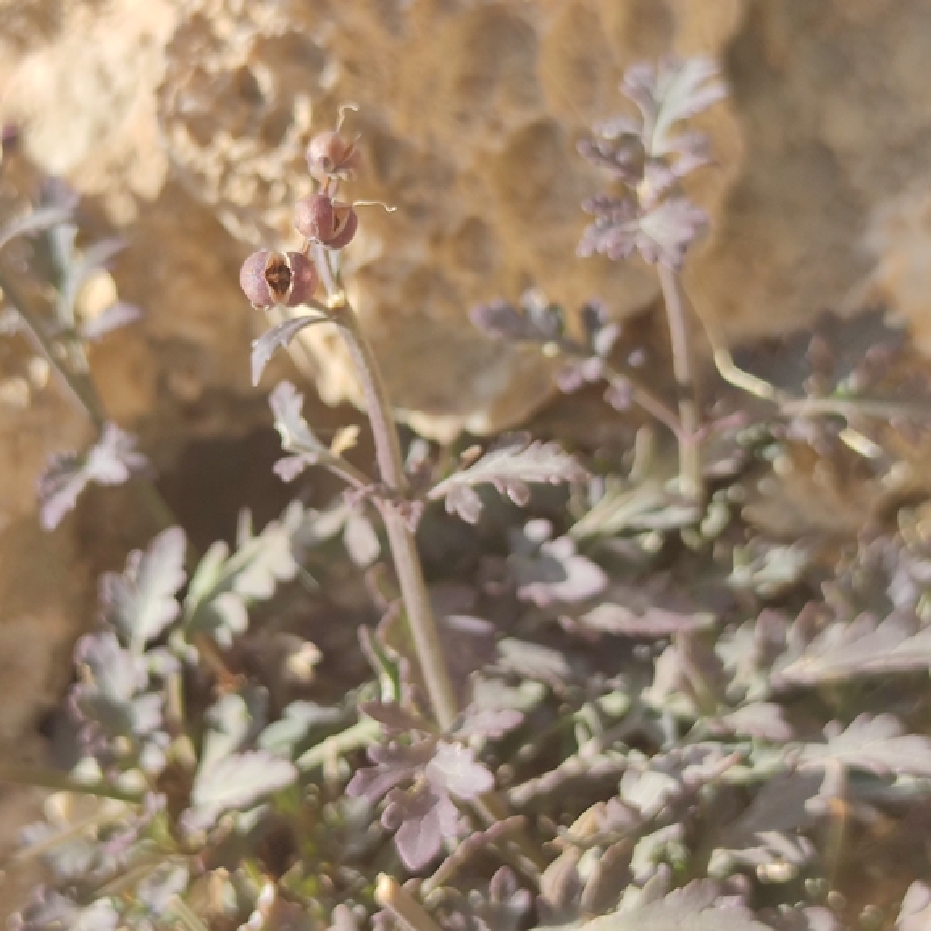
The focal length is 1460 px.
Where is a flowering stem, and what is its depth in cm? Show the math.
Location: (396, 520)
Endpoints: (344, 297), (447, 726)
Apparent size = sqrt((447 - 344)^2 + (726 - 297)^2) = 441 px
True size ≈ 3.8 cm
Depth = focal length * true size / apparent size = 1460 * 3.8 / 441 = 12.6 cm
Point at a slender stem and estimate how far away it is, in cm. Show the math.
Location: (683, 384)
Endpoints: (670, 268), (696, 500)
Apparent size = sqrt((696 - 670)^2 + (500 - 268)^2) = 233 px
True size ≈ 2.4 cm
Depth = focal length * true size / apparent size = 1460 * 2.4 / 233 = 15.0 cm
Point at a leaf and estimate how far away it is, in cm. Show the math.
Location: (507, 475)
Endpoints: (428, 497), (570, 455)
Apparent size = sqrt((570 - 428)^2 + (497 - 455)^2) = 148 px
True size ≈ 1.2 cm
Depth = focal length * true size / apparent size = 1460 * 1.2 / 148 = 11.8 cm
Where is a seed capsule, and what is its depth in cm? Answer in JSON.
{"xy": [278, 278], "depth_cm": 10.2}
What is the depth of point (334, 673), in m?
0.160
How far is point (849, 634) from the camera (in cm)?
13.6
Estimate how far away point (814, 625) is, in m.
0.140
